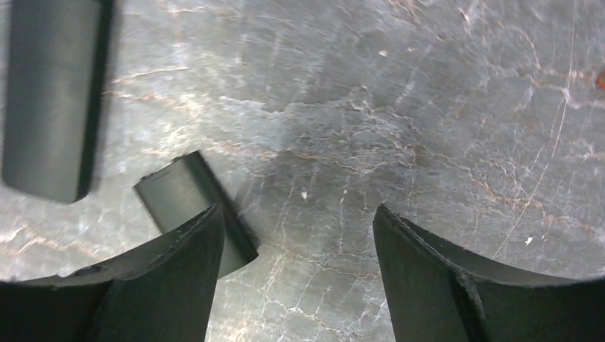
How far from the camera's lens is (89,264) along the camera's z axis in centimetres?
17.5

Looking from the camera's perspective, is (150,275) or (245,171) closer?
(150,275)

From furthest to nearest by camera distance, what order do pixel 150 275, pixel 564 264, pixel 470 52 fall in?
pixel 564 264, pixel 470 52, pixel 150 275

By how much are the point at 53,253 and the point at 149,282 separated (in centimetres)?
14.1

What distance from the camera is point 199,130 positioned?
15.5 centimetres

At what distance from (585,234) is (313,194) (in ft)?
0.460

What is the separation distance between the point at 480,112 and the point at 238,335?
174 millimetres

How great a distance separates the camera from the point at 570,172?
155 mm

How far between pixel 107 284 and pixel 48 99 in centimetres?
12.3

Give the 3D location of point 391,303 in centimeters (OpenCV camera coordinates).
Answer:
(3.4, 5.1, 12.2)

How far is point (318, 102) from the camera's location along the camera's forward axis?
0.493 feet

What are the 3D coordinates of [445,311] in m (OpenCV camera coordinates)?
(0.034, 0.033, 0.076)

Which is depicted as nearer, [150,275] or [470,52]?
[150,275]

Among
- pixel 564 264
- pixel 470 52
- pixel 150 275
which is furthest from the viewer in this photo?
pixel 564 264

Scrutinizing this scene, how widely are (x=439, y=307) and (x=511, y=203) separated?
0.108 metres

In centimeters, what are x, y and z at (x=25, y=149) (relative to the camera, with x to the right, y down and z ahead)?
(-12.8, -1.0, 14.8)

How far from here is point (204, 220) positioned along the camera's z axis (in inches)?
4.71

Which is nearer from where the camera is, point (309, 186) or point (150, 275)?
point (150, 275)

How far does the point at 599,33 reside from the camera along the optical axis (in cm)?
13.9

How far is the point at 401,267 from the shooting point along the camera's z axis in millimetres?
109

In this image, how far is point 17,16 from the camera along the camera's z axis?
5.28 inches

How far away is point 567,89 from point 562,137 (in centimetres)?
2.2

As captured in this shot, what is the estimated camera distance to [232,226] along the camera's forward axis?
15.6cm
